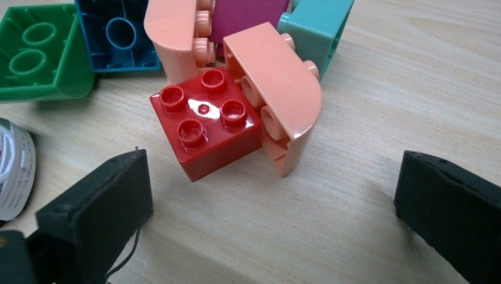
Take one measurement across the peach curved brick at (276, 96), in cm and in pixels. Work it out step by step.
True size ≈ 2.4 cm
Opposite edges: (254, 106), (317, 78)
Apparent size = √((317 - 254)² + (106 - 78)²) = 69 px
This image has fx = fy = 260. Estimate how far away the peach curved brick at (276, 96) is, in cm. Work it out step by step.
Depth = focal length × true size / apparent size = 260 × 2.4 / 69 = 9.0 cm
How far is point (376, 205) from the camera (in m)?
0.097
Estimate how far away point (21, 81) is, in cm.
9.9
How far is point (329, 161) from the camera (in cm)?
10.5
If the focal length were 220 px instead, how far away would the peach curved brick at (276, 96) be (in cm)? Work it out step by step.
Depth = focal length × true size / apparent size = 220 × 2.4 / 69 = 7.7 cm
